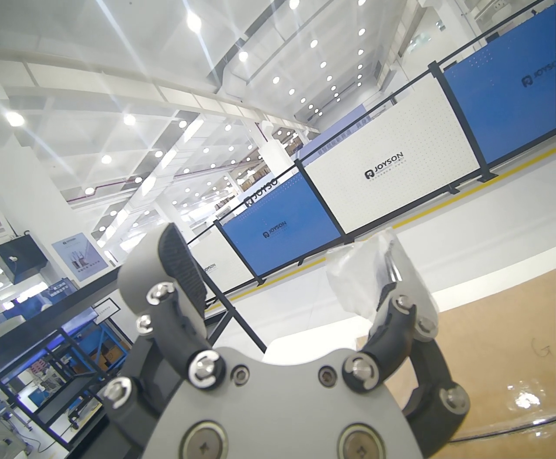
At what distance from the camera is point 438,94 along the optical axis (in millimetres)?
1745

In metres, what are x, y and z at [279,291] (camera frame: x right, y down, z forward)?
(-0.052, 0.757, 2.561)

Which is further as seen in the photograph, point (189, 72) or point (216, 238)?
point (189, 72)

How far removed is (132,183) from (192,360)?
18.555ft

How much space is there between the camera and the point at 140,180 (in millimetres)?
4588

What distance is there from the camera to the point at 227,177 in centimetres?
501.8

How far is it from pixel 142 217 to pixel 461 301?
5919 mm

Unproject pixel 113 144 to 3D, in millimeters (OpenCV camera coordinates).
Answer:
(-3370, -1689, 3916)

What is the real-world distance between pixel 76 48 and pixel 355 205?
4688 millimetres

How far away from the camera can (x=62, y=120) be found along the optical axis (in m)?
3.18

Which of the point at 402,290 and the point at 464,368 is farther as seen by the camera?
the point at 464,368

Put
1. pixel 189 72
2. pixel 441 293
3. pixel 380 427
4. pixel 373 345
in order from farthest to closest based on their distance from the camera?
pixel 189 72 → pixel 441 293 → pixel 373 345 → pixel 380 427

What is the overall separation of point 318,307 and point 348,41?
19.530 feet

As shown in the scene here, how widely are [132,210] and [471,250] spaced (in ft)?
18.92

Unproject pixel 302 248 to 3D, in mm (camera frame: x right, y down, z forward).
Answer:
(260, 259, 2821)

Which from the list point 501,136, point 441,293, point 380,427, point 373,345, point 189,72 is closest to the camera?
point 380,427

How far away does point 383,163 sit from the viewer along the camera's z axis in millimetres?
2126

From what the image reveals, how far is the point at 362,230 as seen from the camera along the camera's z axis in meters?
2.48

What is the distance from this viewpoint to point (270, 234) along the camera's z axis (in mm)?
2875

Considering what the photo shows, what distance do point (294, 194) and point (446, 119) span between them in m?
1.64

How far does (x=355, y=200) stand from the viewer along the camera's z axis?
7.764 ft

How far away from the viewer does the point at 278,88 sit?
16.125 ft

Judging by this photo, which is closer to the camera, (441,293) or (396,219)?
(441,293)
